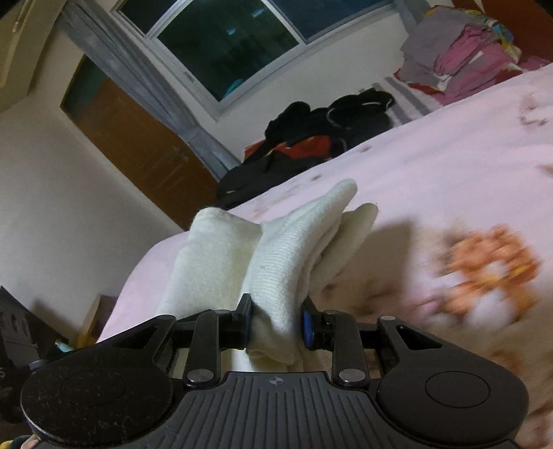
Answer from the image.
- Please give distance of the wooden door located at 131,145 from the sheet located at 449,165.
A: 0.62 m B: 1.24 m C: 2.46 m
- C
- I need to know if the sheet located at 449,165 is closer than 0.4 m to the camera.
A: No B: Yes
- B
- Could you estimate how far the wooden door located at 131,145 is from the camera?
A: 2.00 m B: 0.99 m
- A
